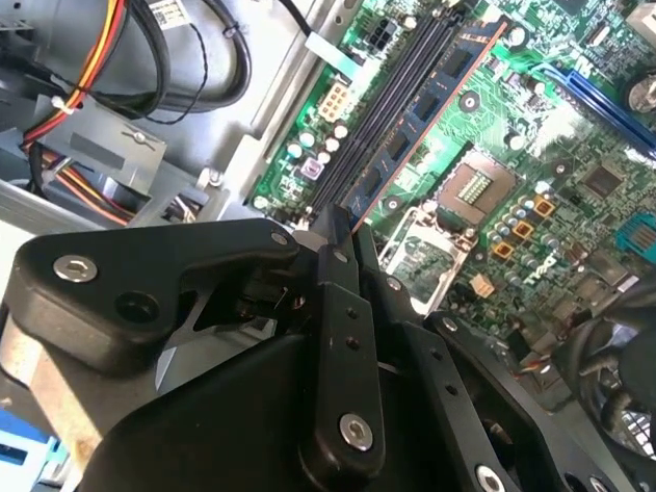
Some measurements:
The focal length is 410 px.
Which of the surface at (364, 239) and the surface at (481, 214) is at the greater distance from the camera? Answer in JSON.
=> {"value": "surface at (481, 214)"}
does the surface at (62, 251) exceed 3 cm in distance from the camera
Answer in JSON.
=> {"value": true}
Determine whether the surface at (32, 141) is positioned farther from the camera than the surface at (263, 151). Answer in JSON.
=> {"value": false}
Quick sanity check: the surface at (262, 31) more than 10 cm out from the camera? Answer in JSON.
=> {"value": true}
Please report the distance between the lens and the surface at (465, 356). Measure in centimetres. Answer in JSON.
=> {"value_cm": 10.5}
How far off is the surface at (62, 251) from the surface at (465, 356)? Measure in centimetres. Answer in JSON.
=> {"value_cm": 9.2}
